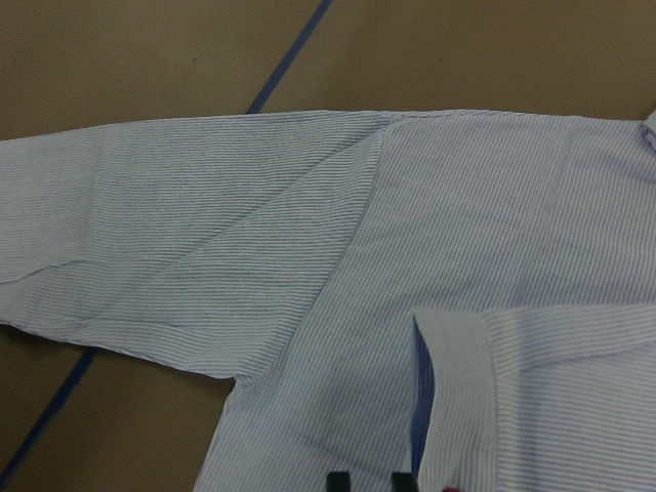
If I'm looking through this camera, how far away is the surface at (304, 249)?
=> 0.326 m or so.
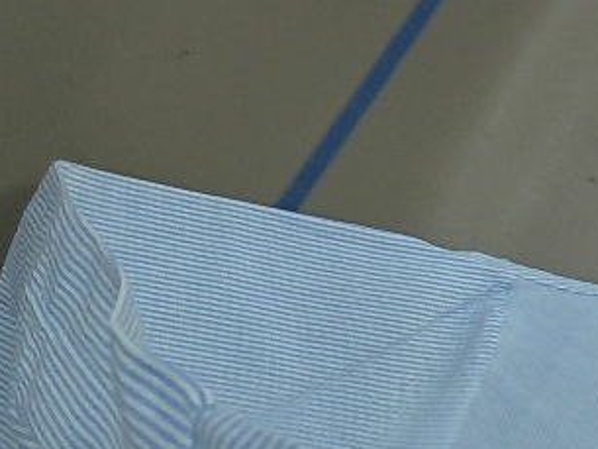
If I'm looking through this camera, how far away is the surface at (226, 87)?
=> 0.424 m or so.
